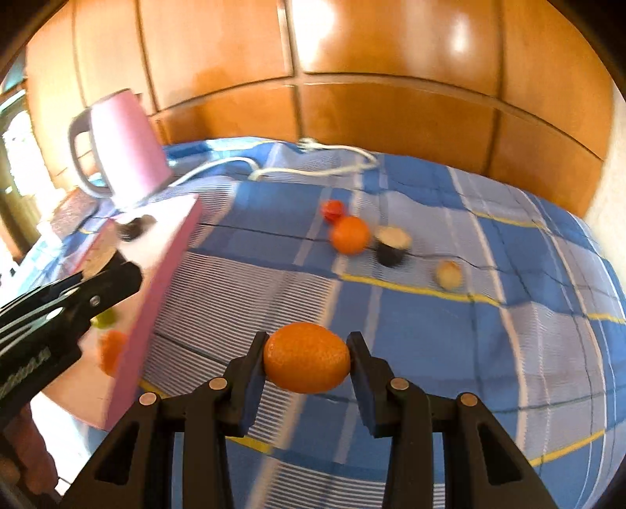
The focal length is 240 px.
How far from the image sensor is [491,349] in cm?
14.7

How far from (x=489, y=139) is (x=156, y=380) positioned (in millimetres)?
603

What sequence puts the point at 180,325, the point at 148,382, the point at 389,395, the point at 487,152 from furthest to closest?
1. the point at 487,152
2. the point at 180,325
3. the point at 148,382
4. the point at 389,395

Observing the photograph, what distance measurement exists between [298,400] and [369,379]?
8.3 centimetres

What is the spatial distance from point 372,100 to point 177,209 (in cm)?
37.5

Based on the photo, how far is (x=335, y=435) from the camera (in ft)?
0.41

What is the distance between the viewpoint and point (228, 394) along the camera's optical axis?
2.81 inches

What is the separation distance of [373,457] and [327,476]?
3.0 cm

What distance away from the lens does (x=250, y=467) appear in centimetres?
11.0

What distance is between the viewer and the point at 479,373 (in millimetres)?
136

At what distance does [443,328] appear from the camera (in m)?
0.17

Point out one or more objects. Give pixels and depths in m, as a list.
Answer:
- small red fruit [333, 210]: 0.260 m
- orange [307, 361]: 0.091 m
- pale small fruit [448, 274]: 0.189 m

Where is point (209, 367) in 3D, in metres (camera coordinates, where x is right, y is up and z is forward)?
(-0.074, -0.070, 0.160)

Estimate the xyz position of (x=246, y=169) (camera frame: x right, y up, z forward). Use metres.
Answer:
(-0.112, 0.190, 0.402)

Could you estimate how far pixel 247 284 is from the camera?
0.22 m

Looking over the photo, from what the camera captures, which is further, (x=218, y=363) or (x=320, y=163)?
(x=320, y=163)

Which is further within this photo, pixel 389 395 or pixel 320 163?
pixel 320 163

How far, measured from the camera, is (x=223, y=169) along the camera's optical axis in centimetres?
38.9
